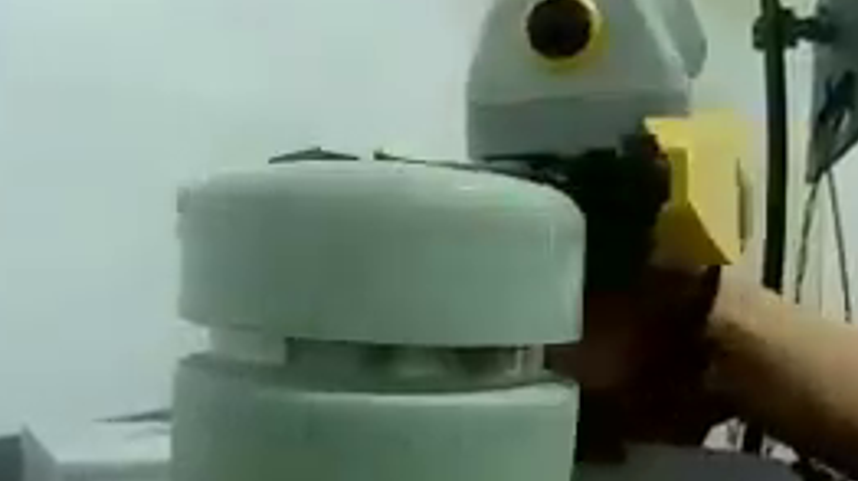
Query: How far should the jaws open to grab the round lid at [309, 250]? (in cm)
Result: 2.0
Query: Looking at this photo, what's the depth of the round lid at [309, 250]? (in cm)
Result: 7.6
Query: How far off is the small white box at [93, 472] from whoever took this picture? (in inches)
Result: 11.9
